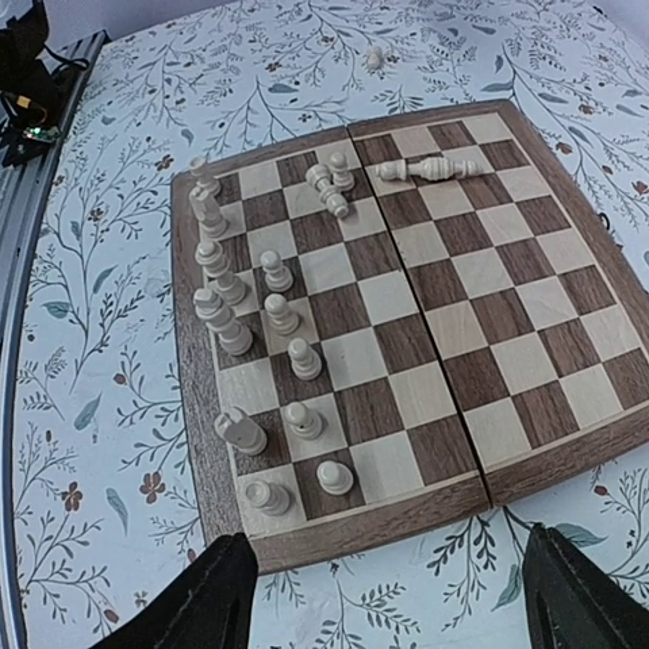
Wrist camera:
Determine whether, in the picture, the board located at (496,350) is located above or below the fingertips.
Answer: above
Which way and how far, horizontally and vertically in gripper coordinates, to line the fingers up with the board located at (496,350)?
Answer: 6.3 centimetres to the right; 3.2 centimetres down
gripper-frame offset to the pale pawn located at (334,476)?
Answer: 2.1 centimetres to the left; 5.9 centimetres down; 8.7 centimetres forward
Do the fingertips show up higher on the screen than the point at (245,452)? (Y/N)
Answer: N
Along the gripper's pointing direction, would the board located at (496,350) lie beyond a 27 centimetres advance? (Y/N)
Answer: N
